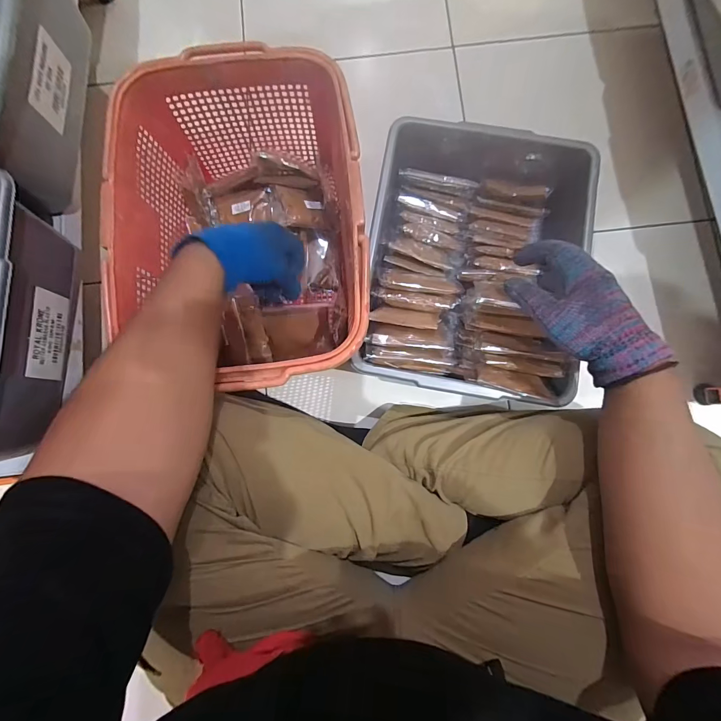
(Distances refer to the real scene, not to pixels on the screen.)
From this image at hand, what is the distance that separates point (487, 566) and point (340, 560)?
0.173 metres

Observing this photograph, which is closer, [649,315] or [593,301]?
[593,301]

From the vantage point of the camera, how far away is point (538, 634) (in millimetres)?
357

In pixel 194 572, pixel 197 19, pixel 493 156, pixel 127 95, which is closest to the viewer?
pixel 194 572

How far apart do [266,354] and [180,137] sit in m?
0.330

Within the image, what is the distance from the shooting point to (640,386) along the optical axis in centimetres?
32.9

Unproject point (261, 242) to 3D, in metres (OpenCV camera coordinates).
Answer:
(-0.130, -0.154, 0.462)

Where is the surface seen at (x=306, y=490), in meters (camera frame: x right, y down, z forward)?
(-0.061, 0.146, 0.398)

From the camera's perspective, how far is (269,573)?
370 millimetres

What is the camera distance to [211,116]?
1.638ft

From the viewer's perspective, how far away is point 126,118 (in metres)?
0.433

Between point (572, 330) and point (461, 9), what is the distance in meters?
0.726

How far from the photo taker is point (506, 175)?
572mm

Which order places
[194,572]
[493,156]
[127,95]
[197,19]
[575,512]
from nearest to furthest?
1. [194,572]
2. [575,512]
3. [127,95]
4. [493,156]
5. [197,19]

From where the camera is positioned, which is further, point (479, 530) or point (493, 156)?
point (493, 156)

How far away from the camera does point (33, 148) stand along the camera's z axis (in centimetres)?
39.7

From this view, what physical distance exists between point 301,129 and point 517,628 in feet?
2.258

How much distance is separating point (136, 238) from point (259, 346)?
20.1 centimetres

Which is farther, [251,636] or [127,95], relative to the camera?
[127,95]

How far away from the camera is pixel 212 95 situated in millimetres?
473

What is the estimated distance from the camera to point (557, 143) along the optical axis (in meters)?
0.514

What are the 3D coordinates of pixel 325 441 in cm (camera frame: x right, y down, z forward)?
(-4.2, 9.8, 43.1)

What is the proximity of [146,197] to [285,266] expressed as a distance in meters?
0.193
